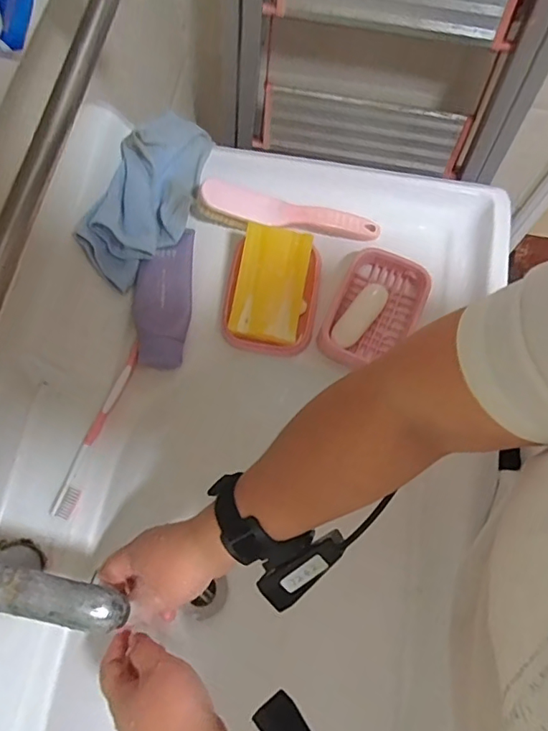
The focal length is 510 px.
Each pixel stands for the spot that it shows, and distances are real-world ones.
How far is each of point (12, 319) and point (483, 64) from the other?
2.436 ft

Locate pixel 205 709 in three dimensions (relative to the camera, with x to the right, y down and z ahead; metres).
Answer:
(-0.047, 0.236, 0.353)

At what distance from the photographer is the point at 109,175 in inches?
21.28

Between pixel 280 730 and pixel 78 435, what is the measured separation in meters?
0.300

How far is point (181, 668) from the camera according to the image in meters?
0.377

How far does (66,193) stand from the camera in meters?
0.503

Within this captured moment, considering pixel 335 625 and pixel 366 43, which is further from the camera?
pixel 366 43

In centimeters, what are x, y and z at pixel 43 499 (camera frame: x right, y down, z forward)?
(-21.1, 12.3, 47.0)

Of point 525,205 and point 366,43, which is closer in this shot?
point 366,43

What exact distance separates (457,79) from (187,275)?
58.2cm

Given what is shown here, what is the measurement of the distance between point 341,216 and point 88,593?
1.379 ft

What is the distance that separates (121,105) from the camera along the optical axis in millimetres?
587

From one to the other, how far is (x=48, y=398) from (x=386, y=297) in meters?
0.355

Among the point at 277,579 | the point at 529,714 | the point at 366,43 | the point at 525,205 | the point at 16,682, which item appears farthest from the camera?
the point at 525,205

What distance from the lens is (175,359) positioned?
506 millimetres

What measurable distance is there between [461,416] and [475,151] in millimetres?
750

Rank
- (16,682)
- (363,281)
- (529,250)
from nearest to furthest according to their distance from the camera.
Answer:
(16,682) < (363,281) < (529,250)

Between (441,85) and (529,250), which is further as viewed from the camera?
(529,250)

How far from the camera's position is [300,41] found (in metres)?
0.764

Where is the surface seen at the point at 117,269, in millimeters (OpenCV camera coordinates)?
(-159, -97, 519)

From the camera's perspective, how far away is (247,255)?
48.1cm

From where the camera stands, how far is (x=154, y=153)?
534 millimetres

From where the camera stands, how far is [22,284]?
0.477 meters
